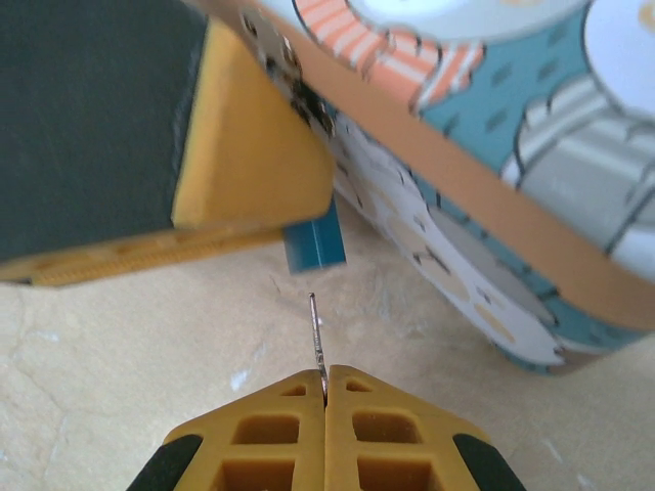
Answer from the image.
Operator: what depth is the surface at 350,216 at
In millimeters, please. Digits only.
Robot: 150
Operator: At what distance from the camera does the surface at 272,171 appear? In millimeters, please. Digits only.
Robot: 75
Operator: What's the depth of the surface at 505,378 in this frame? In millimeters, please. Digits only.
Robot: 115
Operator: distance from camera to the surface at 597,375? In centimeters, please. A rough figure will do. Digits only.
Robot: 11
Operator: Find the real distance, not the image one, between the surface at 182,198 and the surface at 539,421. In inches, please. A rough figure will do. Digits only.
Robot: 4
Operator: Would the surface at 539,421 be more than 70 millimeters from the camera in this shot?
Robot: yes
